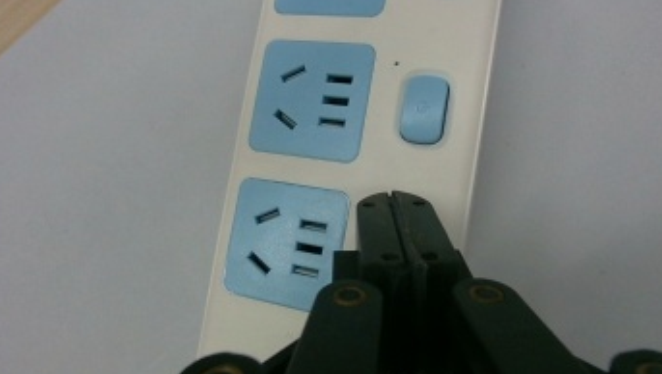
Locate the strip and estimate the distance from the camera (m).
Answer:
(373,112), 0.115 m

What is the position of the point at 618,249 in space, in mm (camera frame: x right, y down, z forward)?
(85, 18, 117)

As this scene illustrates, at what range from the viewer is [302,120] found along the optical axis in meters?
0.122

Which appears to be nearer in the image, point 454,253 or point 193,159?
point 454,253

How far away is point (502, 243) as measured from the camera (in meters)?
0.127

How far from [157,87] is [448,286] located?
152 millimetres

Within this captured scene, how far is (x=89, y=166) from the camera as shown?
0.606 ft

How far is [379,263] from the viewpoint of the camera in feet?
0.249

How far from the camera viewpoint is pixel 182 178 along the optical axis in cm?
16.9

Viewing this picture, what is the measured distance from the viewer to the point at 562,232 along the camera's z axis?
12.2cm

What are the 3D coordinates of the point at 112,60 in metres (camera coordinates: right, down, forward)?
(-0.094, -0.055, 0.189)

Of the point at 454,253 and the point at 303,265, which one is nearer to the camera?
the point at 454,253

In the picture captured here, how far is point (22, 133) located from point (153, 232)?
3.46 inches

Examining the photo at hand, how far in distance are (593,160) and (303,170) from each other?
0.087 metres

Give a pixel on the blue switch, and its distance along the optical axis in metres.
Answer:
(423, 110), 0.110 metres

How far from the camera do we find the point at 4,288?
0.624 feet

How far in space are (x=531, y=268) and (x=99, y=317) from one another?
16.4cm

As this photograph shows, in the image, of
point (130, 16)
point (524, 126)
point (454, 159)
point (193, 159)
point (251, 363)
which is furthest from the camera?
point (130, 16)

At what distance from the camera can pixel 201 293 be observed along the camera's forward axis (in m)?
0.159
